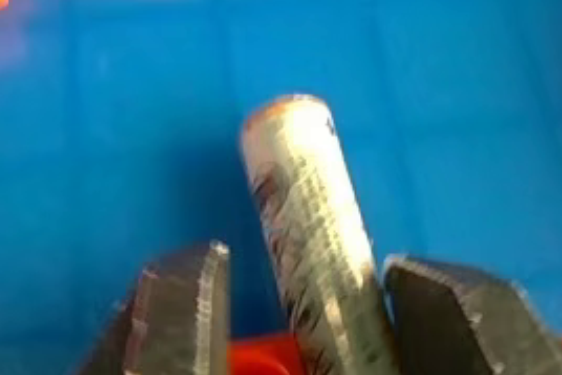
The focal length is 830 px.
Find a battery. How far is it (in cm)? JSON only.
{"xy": [298, 179], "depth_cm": 11.1}
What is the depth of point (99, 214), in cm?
11.9
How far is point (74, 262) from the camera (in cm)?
11.6
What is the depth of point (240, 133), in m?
0.125
